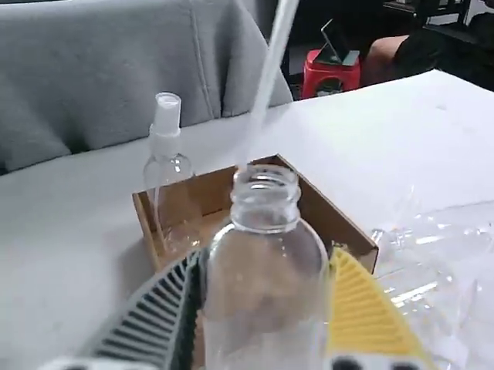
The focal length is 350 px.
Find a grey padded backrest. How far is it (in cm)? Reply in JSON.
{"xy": [86, 63], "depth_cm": 39.5}
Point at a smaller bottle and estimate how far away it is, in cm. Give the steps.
Position in the image: (165, 149)
Endpoints: (144, 179), (193, 170)
Size in pixels = √((193 - 144)² + (179 - 170)²) = 50 px
Physical size ≈ 4.0 cm
Depth = focal length · physical size / size in pixels = 350 · 4.0 / 50 = 28.0 cm
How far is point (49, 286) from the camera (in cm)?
31.8
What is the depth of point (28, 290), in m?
0.31
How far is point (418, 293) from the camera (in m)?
0.29
